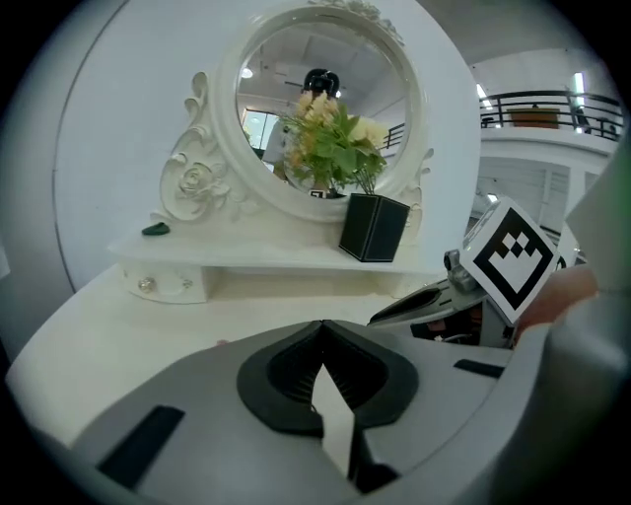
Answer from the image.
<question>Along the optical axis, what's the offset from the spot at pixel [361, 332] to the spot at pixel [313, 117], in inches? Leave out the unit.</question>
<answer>3.2</answer>
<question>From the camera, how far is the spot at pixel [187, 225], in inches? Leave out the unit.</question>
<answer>9.3</answer>
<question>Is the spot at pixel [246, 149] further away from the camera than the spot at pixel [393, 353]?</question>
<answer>Yes.</answer>
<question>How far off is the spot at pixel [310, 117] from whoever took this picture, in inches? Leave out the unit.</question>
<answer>6.7</answer>
